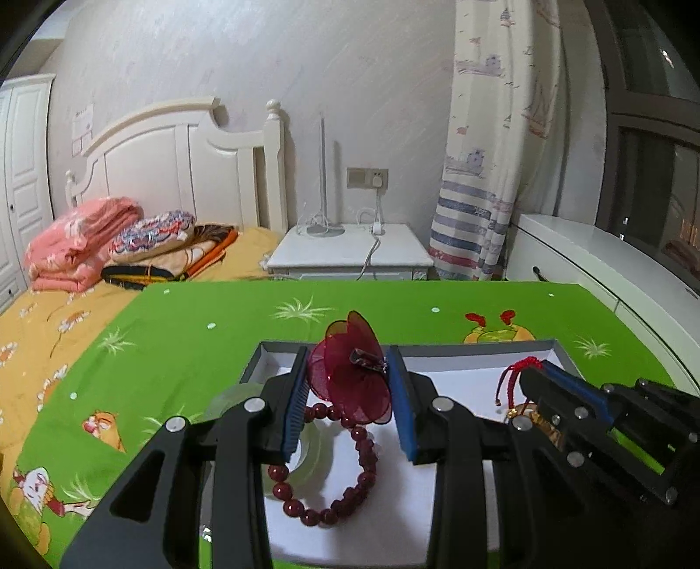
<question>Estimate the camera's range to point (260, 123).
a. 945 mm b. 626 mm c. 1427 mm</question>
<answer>a.</answer>
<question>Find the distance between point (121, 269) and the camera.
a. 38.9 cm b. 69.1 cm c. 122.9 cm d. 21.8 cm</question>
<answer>b.</answer>
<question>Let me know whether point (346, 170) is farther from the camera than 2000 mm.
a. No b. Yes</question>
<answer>a.</answer>
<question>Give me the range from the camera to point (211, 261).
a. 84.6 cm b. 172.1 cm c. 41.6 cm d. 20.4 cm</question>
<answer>a.</answer>
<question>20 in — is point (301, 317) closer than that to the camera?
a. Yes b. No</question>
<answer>a.</answer>
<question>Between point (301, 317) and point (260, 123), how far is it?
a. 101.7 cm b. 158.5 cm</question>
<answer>a.</answer>
